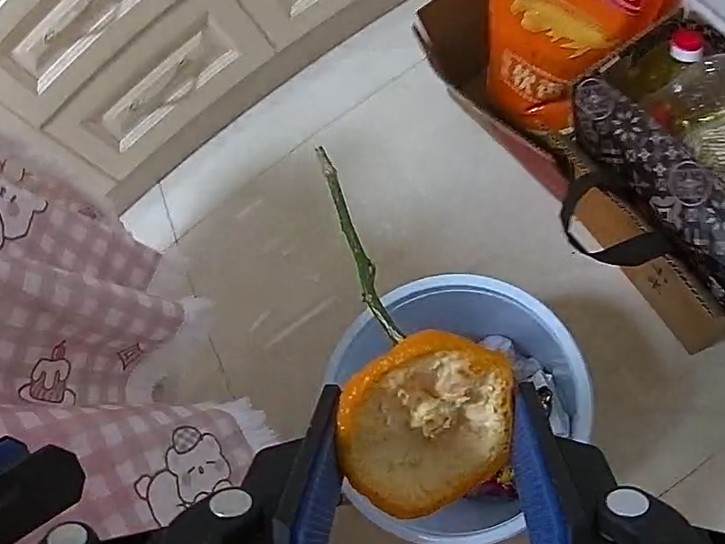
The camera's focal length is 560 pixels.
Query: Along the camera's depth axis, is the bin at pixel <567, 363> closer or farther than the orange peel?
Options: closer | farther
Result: farther
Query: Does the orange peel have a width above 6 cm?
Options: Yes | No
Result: No
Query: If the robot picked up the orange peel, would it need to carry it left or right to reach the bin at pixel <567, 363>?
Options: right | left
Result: right
